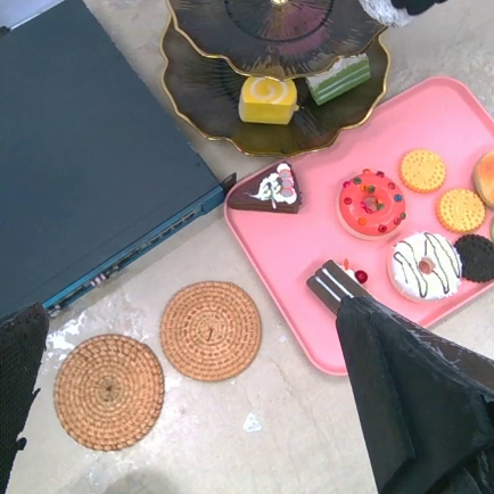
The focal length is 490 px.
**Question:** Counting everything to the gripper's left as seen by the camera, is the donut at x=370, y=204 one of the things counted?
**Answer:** No.

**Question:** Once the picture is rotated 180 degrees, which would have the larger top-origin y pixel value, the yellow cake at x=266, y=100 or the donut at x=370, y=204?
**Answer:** The yellow cake.

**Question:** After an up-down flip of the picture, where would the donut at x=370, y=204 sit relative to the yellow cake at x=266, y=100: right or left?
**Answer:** Right.

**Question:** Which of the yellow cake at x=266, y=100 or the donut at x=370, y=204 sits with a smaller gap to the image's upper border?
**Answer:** The yellow cake.

